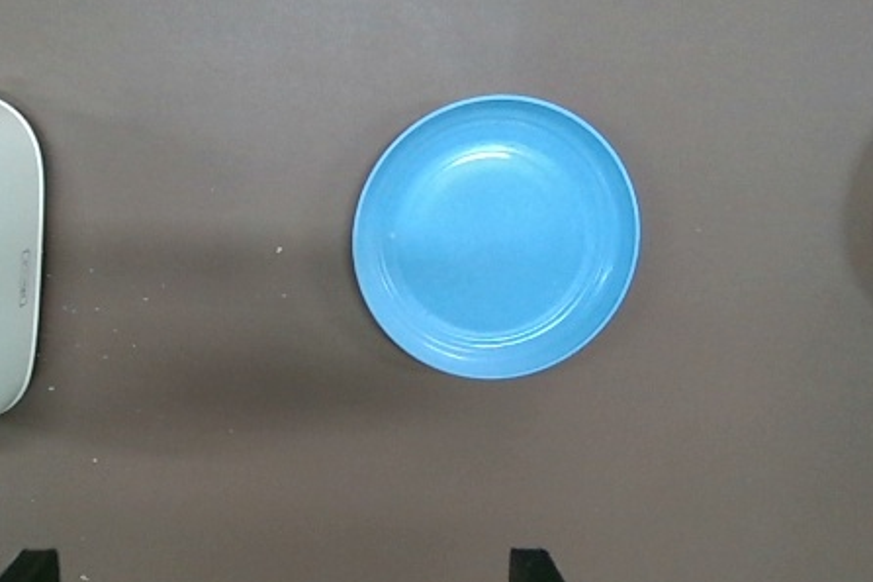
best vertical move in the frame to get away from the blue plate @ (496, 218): down
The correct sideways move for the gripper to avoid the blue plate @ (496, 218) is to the left.
